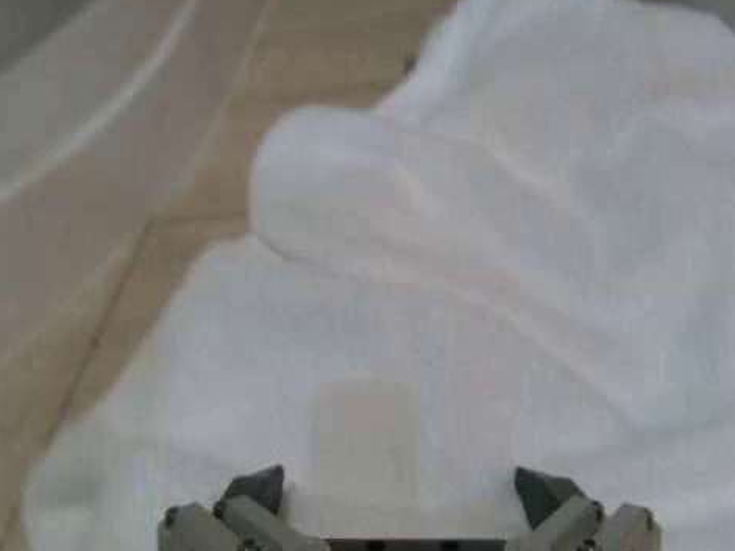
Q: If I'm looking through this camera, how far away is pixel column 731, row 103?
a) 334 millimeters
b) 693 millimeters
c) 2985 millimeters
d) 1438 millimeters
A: a
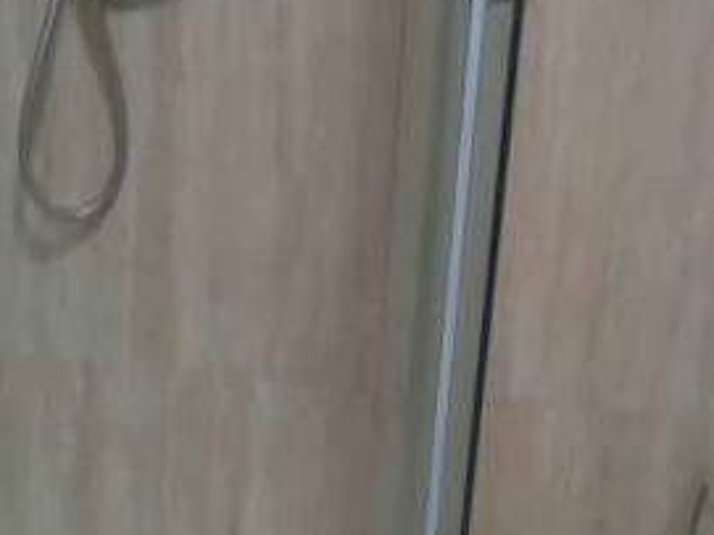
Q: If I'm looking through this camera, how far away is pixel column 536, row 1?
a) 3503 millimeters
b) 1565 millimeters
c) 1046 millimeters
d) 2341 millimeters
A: c
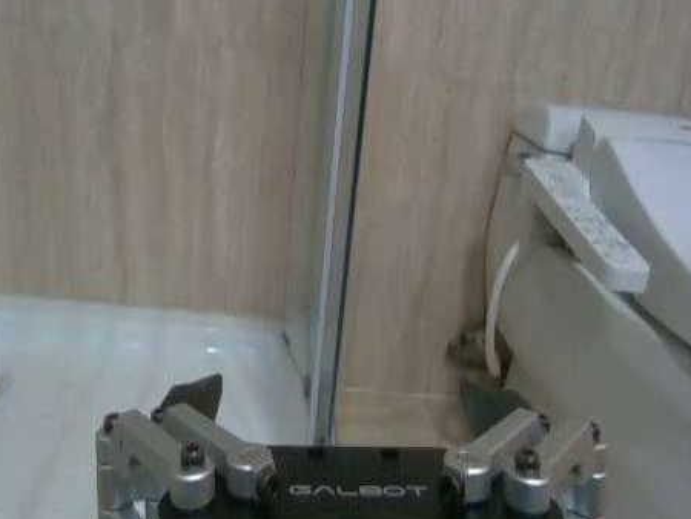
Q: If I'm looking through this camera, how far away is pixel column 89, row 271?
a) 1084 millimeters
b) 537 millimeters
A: a
